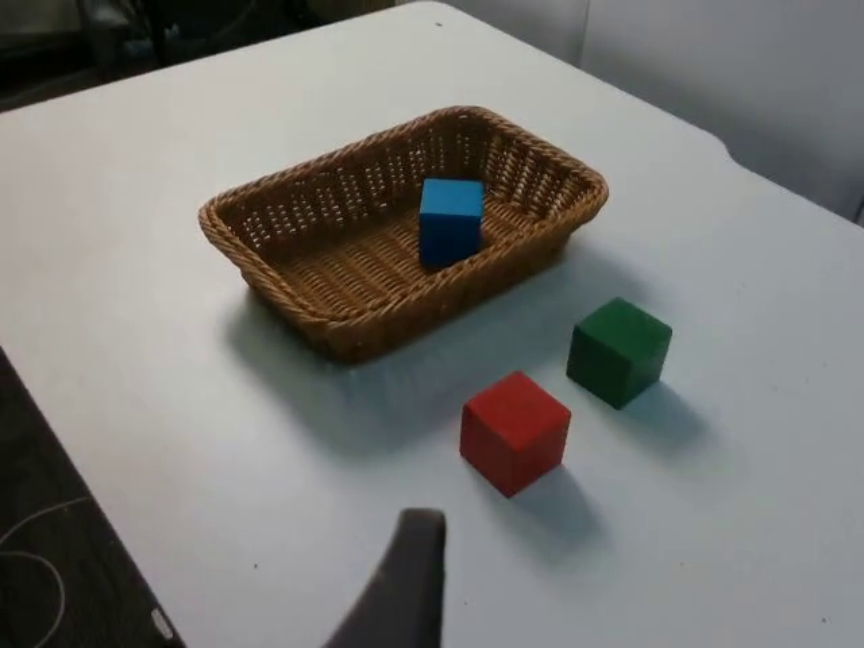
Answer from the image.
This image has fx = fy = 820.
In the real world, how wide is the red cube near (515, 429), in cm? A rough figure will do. 7
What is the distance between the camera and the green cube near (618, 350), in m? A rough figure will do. 0.56
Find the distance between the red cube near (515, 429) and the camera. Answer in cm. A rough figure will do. 50
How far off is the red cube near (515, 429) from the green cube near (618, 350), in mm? 106
